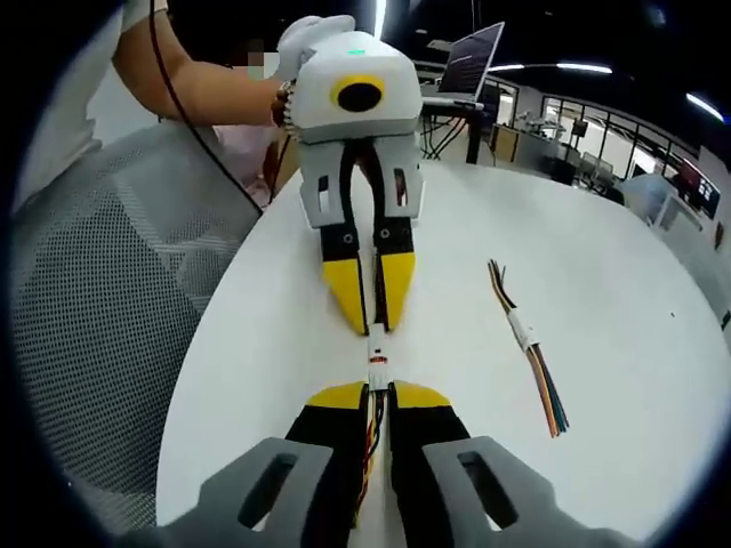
1. Please tell me the depth of the table at pixel [528, 343] as seen from the camera. In centimeters, please.
Roughly 13.5cm from the viewpoint.
2. If I'm looking through this camera, how far away is point [314, 322] (centimeters)?
About 15.8cm.
3. Find the depth of point [474, 329]. In centimeters, please.
About 15.4cm from the camera.
4. depth of point [514, 136]
In centimeters, please.
It's roughly 351.8cm from the lens.
5. How far into the scene is point [346, 367], counting from the camera (centimeters)?
I'd say 13.5cm.
6. Point [361, 226] is how far from the camera (centimeters)?
It's 25.3cm away.
7. distance from camera to point [492, 373] (centimeters)?
It's about 12.8cm away.
8. distance from camera to point [281, 387] (centimeters)?
Maybe 12.2cm.
